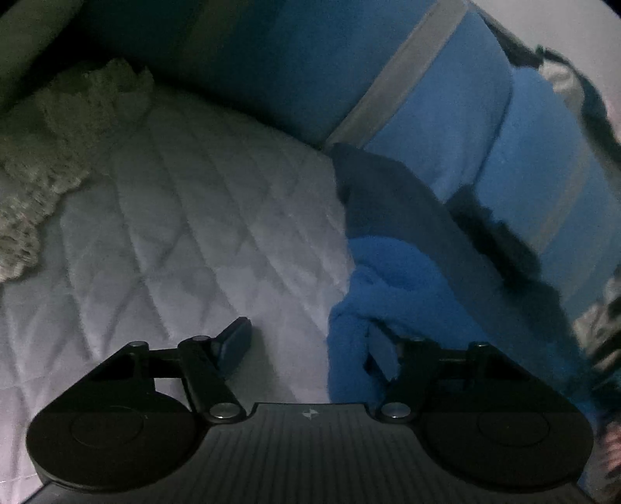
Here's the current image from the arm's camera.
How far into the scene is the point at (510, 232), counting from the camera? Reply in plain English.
It's 37.7 cm away.
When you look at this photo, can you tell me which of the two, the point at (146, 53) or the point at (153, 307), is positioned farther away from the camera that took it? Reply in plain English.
The point at (146, 53) sits farther back.
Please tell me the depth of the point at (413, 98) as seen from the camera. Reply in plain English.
It's 28.8 cm away.
